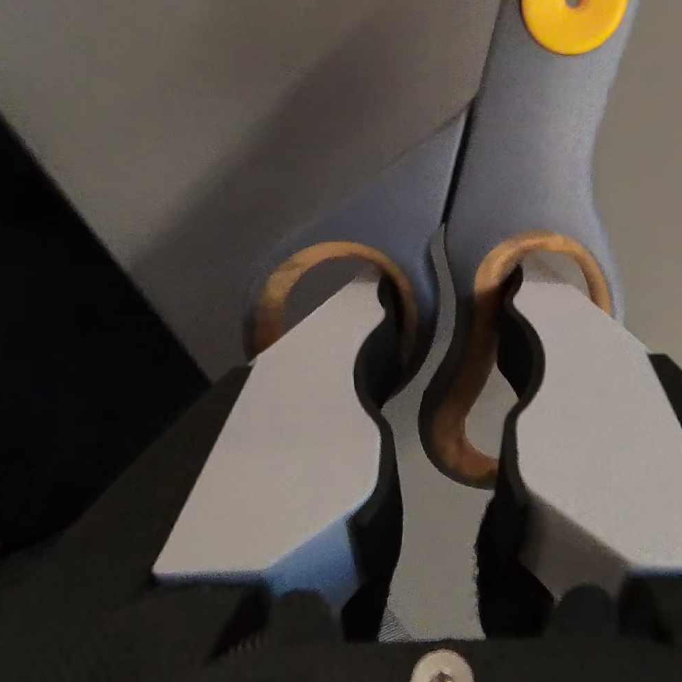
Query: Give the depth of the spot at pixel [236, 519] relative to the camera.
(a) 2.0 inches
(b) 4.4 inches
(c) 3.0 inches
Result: (c)
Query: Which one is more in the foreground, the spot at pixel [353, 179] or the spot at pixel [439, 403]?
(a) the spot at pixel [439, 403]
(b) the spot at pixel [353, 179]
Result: (a)
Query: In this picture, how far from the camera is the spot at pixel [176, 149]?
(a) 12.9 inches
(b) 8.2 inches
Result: (b)
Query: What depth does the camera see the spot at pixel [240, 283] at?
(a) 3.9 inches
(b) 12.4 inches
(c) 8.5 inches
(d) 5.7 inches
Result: (c)
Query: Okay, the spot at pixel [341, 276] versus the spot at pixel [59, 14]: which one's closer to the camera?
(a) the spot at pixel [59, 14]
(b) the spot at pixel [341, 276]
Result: (b)
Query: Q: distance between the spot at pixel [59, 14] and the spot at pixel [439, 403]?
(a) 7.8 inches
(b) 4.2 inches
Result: (a)
